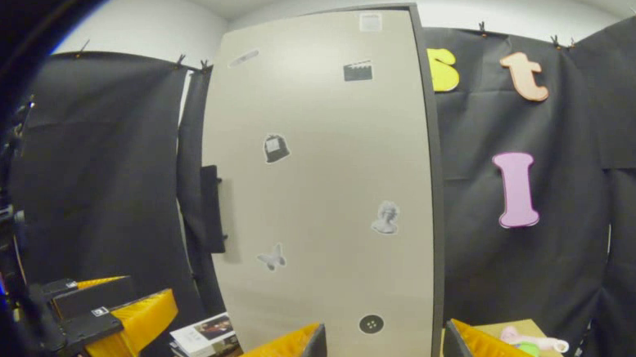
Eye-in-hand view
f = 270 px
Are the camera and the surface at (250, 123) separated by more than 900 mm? No
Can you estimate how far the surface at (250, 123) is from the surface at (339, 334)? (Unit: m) That's roughly 0.360 m.
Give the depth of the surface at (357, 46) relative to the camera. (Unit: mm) About 342 mm from the camera.
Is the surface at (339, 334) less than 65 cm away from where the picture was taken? Yes
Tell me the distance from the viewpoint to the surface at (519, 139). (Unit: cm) Around 68.6 cm.
